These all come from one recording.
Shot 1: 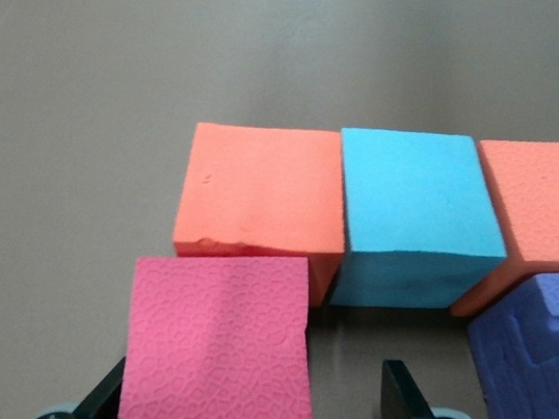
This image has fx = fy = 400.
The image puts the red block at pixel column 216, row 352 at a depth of 12.1 cm.
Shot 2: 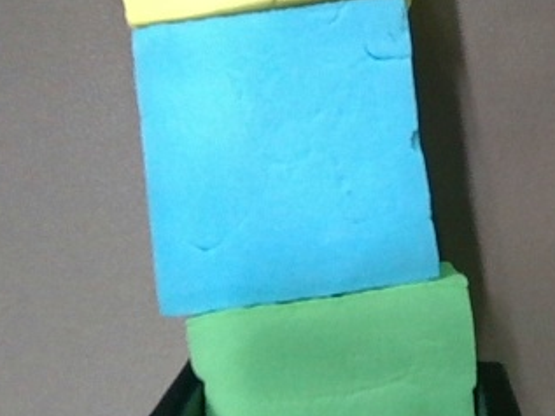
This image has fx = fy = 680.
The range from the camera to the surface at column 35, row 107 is 21.1 cm.
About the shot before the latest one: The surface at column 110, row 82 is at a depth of 27.3 cm.
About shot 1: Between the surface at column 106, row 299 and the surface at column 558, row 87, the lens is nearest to the surface at column 106, row 299.
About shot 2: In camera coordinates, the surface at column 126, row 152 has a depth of 20.7 cm.
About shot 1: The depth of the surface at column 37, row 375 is 17.3 cm.
